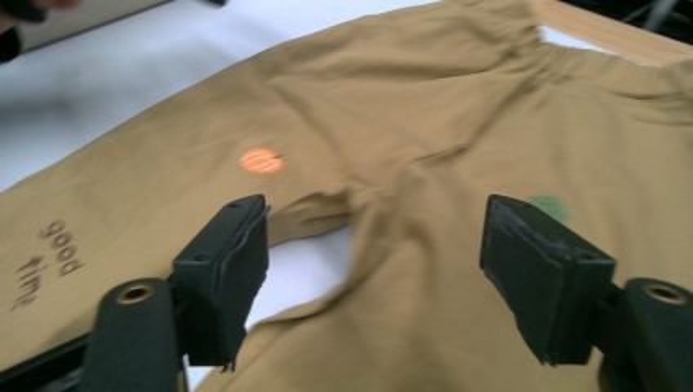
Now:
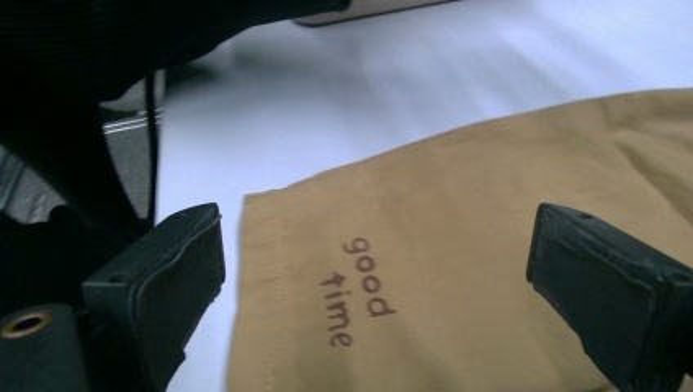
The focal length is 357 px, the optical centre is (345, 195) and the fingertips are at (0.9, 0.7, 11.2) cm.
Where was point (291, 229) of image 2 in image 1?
out of view
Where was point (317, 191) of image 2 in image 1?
[9, 198]
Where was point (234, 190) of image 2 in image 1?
out of view
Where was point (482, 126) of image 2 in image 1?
[166, 102]
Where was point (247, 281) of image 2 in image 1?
out of view
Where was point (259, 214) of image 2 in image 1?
out of view
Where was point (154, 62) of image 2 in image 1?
out of view
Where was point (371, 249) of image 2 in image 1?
[66, 226]
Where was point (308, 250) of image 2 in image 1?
[3, 248]
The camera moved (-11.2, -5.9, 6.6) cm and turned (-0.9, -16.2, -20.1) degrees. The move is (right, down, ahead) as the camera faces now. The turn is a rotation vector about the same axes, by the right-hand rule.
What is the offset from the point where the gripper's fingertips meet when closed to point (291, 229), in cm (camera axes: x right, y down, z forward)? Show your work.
In image 1: out of view, so can't triangulate
Depth by eye ≈ 19.0 cm
Right of the camera = (x − centre x) × depth ÷ focal length = (291 − 345) × 19.0 ÷ 357 = -2.9 cm
Down from the camera = (y − centre y) × depth ÷ focal length = (229 − 195) × 19.0 ÷ 357 = 1.8 cm
From the fingertips = (right, down, depth) − fingertips = (-2.9, 1.8, 19.0) − (0.9, 0.7, 11.2) = (-3.8, 1.1, 7.8) cm
Between the fingers? no
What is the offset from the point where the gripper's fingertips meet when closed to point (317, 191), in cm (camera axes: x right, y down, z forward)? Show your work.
In image 1: (9, 198)
Lens distortion: small
With the camera's turn undone = (9, 198) rotated by (0.9, 16.2, 20.1) degrees = (176, 113)
Disparity in x = 176 − 317 = -141 px
Pixels from centre = 176 − 345 = -169 px
Depth = (focal length × move right − pixels from centre × move ahead) ÷ disparity = (357 × (-11.2) − (-169) × 6.6) ÷ (-141) = (-3998.4 − (-1115.4)) ÷ (-141) = -2883 ÷ (-141) = 20.4 cm
Right of the camera = (x − centre x) × depth ÷ focal length = (317 − 345) × 20.4 ÷ 357 = -1.6 cm
Down from the camera = (y − centre y) × depth ÷ focal length = (191 − 195) × 20.4 ÷ 357 = -0.2 cm
From the fingertips = (right, down, depth) − fingertips = (-1.6, -0.2, 20.4) − (0.9, 0.7, 11.2) = (-2.5, -0.9, 9.2) cm
Between the fingers? no
